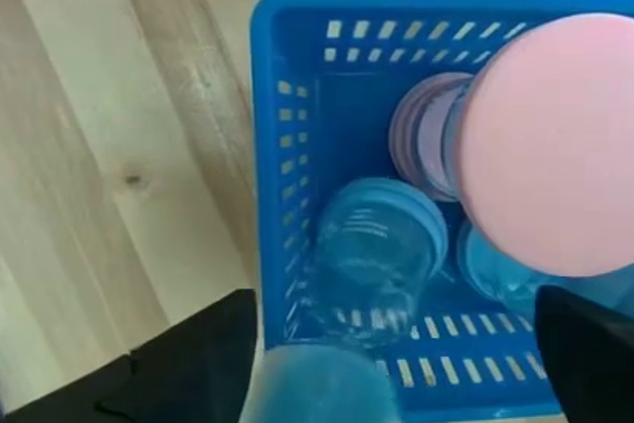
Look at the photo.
the blue tray at (273, 187) observed depth: 12 centimeters
wrist-cam end effector alignment to the blue tray at (273, 187): left by 3 centimeters / up by 2 centimeters
